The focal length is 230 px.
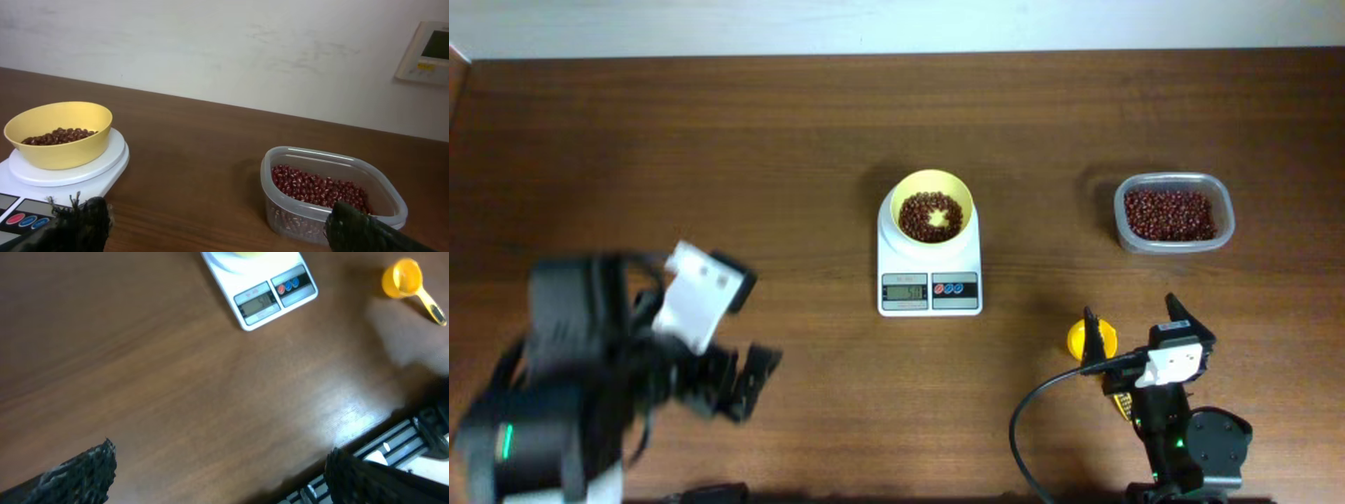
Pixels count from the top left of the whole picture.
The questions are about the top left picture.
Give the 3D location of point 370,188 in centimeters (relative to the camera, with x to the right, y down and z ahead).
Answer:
(19.3, 8.3, 30.6)

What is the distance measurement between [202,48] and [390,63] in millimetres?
441

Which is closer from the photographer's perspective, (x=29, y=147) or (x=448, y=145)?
(x=29, y=147)

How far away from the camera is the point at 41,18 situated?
588 millimetres

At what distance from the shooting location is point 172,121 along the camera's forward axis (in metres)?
0.514

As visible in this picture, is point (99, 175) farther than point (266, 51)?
No

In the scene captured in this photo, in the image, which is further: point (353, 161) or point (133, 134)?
point (133, 134)

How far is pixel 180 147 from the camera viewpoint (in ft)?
1.409

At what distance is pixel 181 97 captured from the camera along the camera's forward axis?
64.0 centimetres

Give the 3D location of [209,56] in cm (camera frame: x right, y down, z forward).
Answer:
(-3.9, -17.7, 58.1)

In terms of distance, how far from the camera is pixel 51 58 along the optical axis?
2.099ft

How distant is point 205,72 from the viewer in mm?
603

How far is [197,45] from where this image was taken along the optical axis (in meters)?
0.573

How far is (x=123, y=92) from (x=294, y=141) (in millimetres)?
458

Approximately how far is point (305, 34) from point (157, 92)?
408 mm

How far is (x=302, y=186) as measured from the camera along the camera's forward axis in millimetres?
311

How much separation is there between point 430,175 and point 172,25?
0.637m
